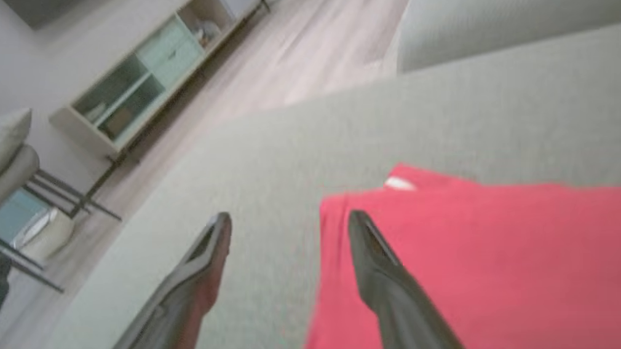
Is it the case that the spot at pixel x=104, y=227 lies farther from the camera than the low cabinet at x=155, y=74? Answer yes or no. No
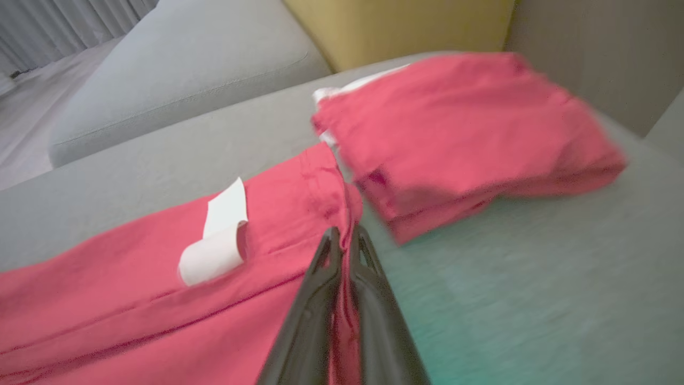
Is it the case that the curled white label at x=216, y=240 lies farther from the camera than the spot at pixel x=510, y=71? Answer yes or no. No
